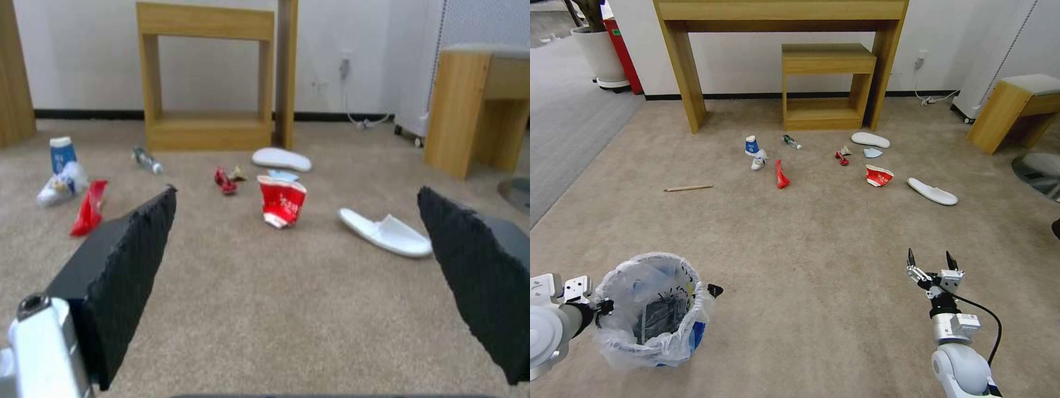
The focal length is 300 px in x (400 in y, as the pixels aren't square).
(1) Would you say point 279,206 or point 228,297 is farther from the camera?
[A] point 228,297
[B] point 279,206
Solution: [B]
(2) what is distance of the bowl at 282,201 to the camera
[A] 86.8 centimeters
[B] 39.5 centimeters
Solution: [A]
(3) Give me the difference in range between point 321,100 and point 319,374, the first being farther.
[A] 161.3 centimeters
[B] 84.9 centimeters
Solution: [A]
(4) depth from camera for point 288,30
[A] 64.7 centimeters
[B] 135.6 centimeters
Solution: [B]
(5) how far away is the bowl at 282,201 from point 319,374
[A] 21.5 centimeters
[B] 87.8 centimeters
[C] 43.5 centimeters
[D] 10.7 centimeters
Solution: [C]
(6) depth of point 190,329
[A] 13.0 centimeters
[B] 21.1 centimeters
[C] 34.4 centimeters
[D] 56.1 centimeters
Solution: [D]
(7) Please determine how far apart point 190,329 and point 288,30 are.
[A] 113.5 centimeters
[B] 75.8 centimeters
[C] 169.8 centimeters
Solution: [A]
(8) Estimate depth: point 515,30.
[A] 298.9 centimeters
[B] 79.1 centimeters
[C] 153.8 centimeters
[D] 581.0 centimeters
Solution: [C]
